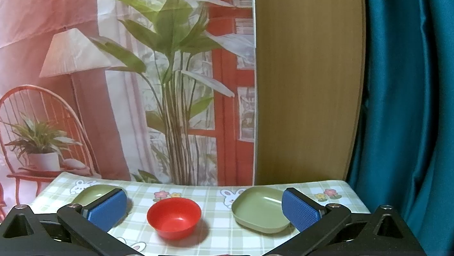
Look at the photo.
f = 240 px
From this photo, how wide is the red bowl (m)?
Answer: 0.12 m.
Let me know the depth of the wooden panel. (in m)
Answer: 0.57 m.
